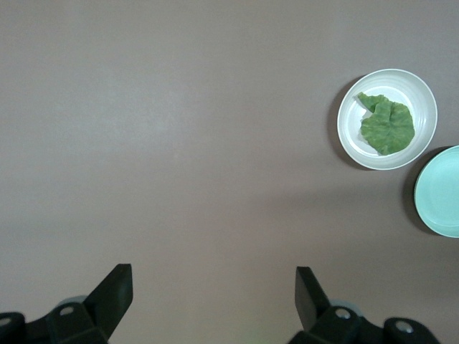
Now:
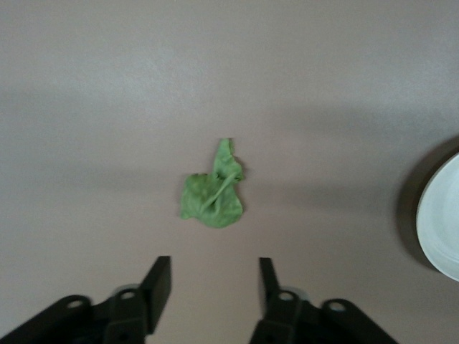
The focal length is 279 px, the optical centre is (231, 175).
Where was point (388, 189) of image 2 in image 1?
[324, 119]
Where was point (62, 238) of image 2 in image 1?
[119, 190]
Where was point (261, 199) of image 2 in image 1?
[248, 139]
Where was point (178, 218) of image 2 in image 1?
[197, 161]
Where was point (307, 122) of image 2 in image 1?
[267, 86]
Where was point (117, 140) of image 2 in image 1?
[152, 115]
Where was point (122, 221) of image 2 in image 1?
[160, 170]
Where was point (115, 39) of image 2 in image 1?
[146, 53]
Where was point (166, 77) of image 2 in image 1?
[179, 71]
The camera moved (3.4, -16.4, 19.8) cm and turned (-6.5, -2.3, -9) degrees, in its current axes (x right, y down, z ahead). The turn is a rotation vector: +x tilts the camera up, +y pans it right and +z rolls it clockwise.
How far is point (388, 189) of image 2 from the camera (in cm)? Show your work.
Match in image 1: (324, 119)
Lens distortion: small
Corrected for the turn = (324, 119) rotated by (6.5, 2.3, 9) degrees = (350, 101)
Disparity in y = 101 − 189 = -88 px
Pixels from centre = 101 − 175 = -74 px
Depth = (focal length × move down − pixels from centre × move ahead) ÷ disparity = (279 × (-16.4) − (-74) × 19.8) ÷ (-88) = (-4575.6 − (-1465.2)) ÷ (-88) = -3110.4 ÷ (-88) = 35.3 cm
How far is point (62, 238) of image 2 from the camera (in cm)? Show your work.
Match in image 1: (119, 190)
Lens distortion: small
Corrected for the turn = (119, 190) rotated by (6.5, 2.3, 9) degrees = (133, 142)
Disparity in y = 142 − 238 = -96 px
Pixels from centre = 142 − 175 = -33 px
Depth = (focal length × move down − pixels from centre × move ahead) ÷ disparity = (279 × (-16.4) − (-33) × 19.8) ÷ (-96) = (-4575.6 − (-653.4)) ÷ (-96) = -3922.2 ÷ (-96) = 40.9 cm
